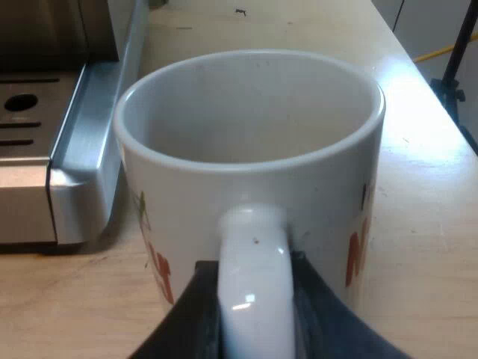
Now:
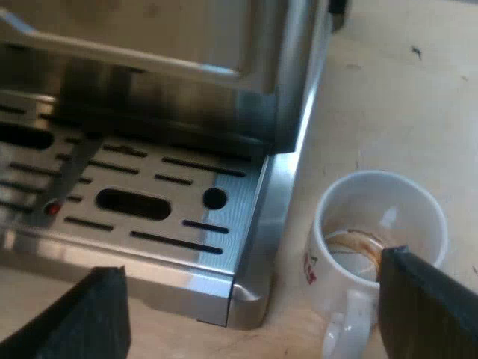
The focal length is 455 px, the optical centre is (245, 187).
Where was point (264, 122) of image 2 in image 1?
[71, 19]
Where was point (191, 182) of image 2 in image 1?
out of view
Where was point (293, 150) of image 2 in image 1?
[117, 60]
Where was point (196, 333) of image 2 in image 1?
[24, 272]
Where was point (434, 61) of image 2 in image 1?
[260, 16]
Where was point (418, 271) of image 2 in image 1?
on the gripper
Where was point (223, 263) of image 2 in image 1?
[35, 152]
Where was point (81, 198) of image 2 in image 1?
out of view
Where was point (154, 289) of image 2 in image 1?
out of view
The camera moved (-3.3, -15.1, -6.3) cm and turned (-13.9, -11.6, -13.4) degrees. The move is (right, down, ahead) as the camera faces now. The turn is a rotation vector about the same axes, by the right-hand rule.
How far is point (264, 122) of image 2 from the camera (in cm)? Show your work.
In image 1: (71, 19)
Lens distortion: small
Without the rotation = (71, 19) rotated by (13.9, 11.6, 13.4) degrees = (213, -139)
Shift in y = -139 - 122 = -261 px
Pixels from centre = -139 - 187 = -326 px
Depth = (focal length * move down - pixels from centre * move ahead) / shift = (455 * (-15.1) - (-326) * (-6.3)) / (-261) = (-6870.5 - 2053.8) / (-261) = -8924.3 / (-261) = 34.2 cm
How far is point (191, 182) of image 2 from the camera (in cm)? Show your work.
In image 1: out of view, so can't triangulate
Depth ≈ 34.6 cm
